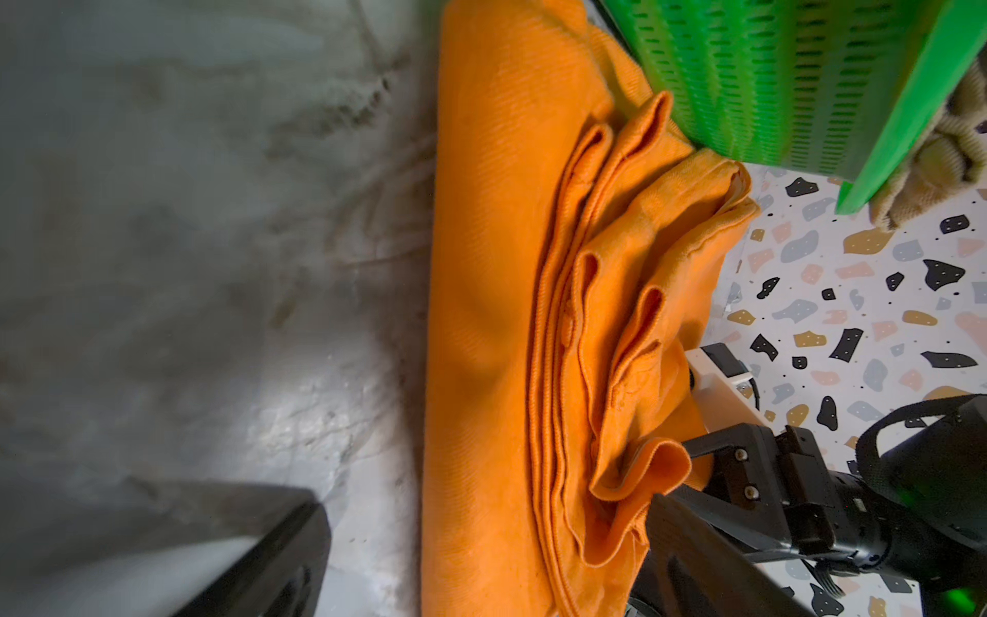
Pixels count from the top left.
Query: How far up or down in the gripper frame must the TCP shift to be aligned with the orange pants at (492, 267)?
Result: Up: 2.2 inches.
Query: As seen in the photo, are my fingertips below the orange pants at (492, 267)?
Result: Yes.
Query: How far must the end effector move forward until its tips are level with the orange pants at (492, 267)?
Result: ~1.0 inches.
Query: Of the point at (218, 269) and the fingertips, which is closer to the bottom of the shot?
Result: The fingertips.
